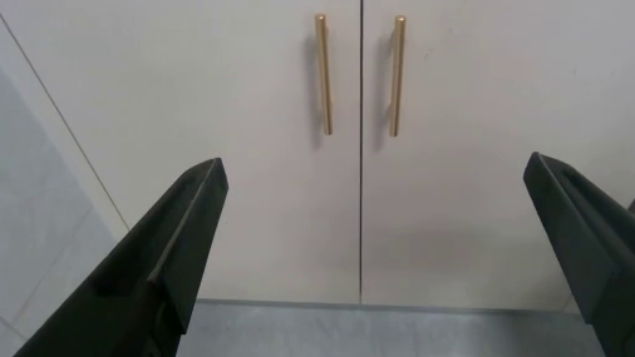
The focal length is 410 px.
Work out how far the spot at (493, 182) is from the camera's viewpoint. The image puts the spot at (493, 182) at a depth of 0.541 meters.
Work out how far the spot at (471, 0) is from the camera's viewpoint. The image puts the spot at (471, 0) at a depth of 0.386 meters.
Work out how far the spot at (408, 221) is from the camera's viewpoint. The image puts the spot at (408, 221) at a depth of 0.613 meters.
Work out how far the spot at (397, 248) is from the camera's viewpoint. The image puts the spot at (397, 248) at a depth of 0.662 meters.
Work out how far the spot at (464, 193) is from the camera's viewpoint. The image puts the spot at (464, 193) at a depth of 0.562 meters.
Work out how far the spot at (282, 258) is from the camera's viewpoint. The image puts the spot at (282, 258) at a depth of 0.708 meters.
